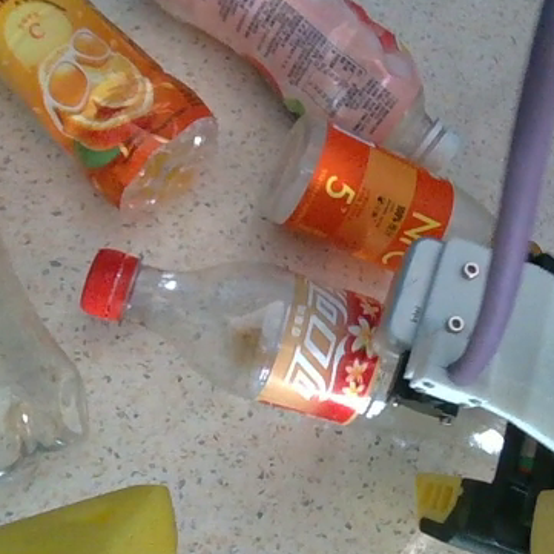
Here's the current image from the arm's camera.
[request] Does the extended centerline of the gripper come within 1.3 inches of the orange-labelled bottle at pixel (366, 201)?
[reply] Yep
